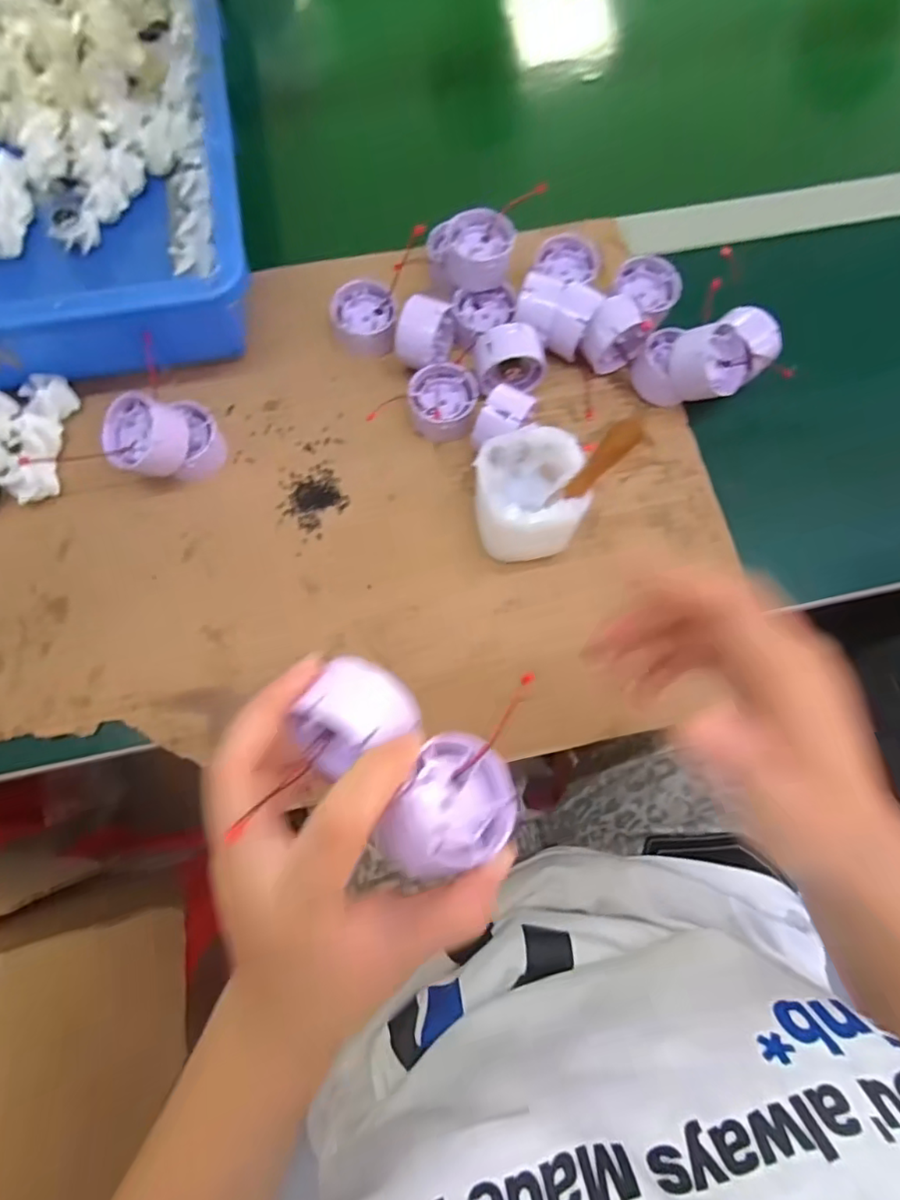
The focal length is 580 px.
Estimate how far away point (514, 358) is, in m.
0.388
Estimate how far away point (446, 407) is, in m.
0.394
